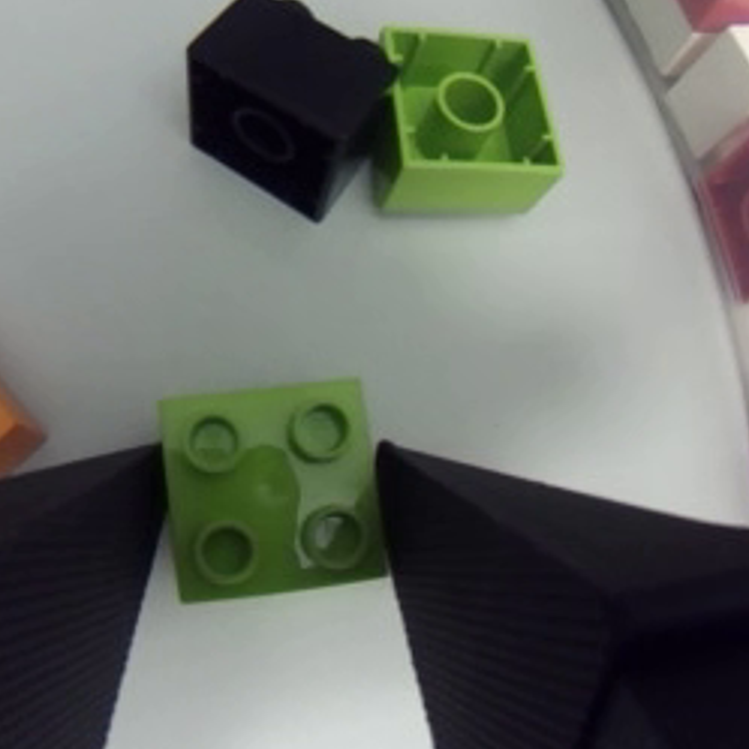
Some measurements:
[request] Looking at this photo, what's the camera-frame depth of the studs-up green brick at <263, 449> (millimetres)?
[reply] About 119 millimetres from the camera.
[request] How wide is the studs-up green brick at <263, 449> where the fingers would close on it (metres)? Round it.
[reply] It measures about 0.04 metres.
